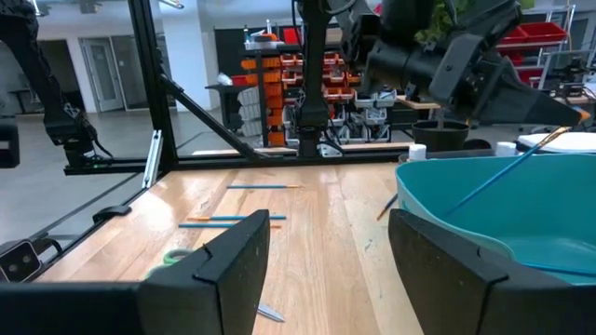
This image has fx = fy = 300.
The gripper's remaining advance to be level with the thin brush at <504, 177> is 24 cm.
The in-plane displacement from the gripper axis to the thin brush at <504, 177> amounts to 24 cm right and 8 cm down.
